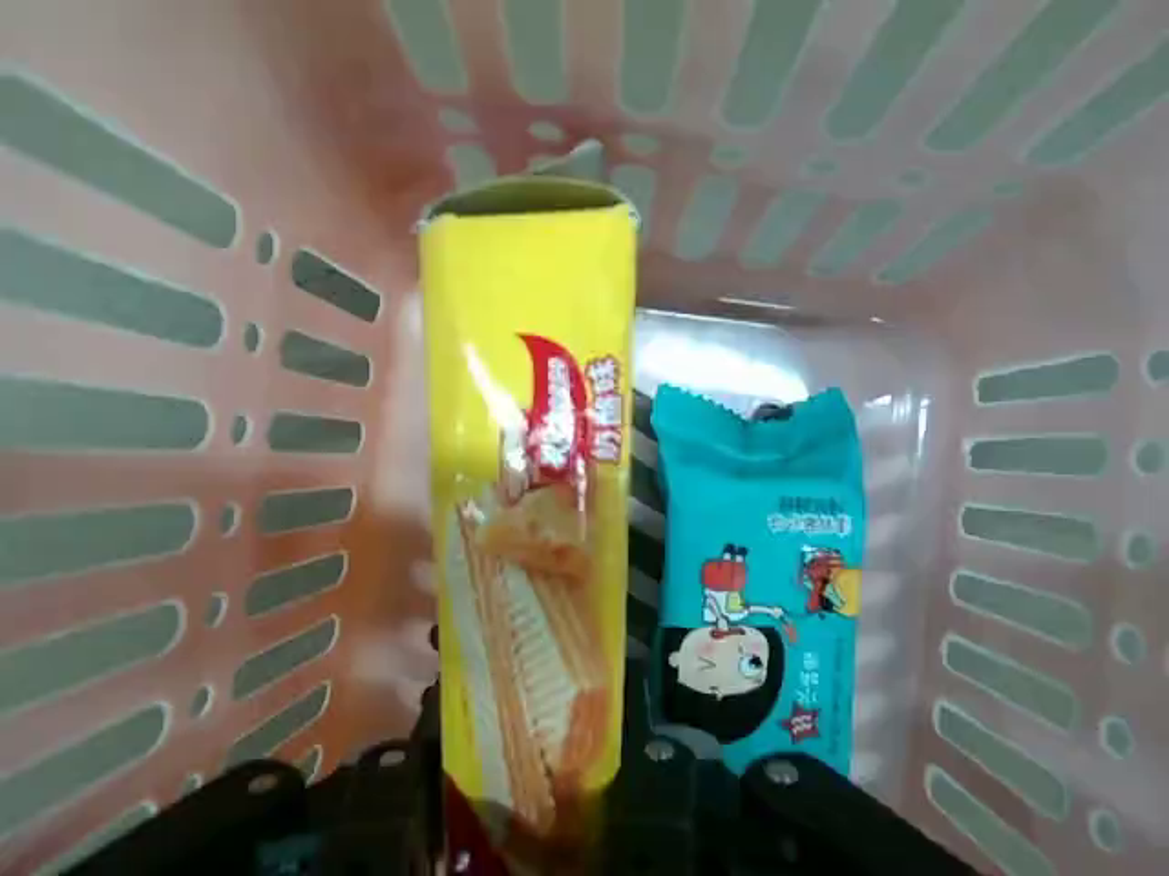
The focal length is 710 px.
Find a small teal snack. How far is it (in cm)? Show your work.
Position in the image: (758, 583)
Edge pixels: (664, 578), (861, 580)
Size in the image = sqrt((861 - 664)^2 + (580 - 578)^2) = 197 px
Real size ≈ 4.6 cm
Depth = focal length * real size / size in the image = 710 * 4.6 / 197 = 16.6 cm
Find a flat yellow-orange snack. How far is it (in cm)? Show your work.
Position in the image: (534, 513)
Edge pixels: (431, 525), (627, 525)
Size in the image = 627 - 431 = 196 px
Real size ≈ 2.7 cm
Depth = focal length * real size / size in the image = 710 * 2.7 / 196 = 9.8 cm
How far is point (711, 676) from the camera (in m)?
0.160
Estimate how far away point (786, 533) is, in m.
0.164
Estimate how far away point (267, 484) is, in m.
0.139
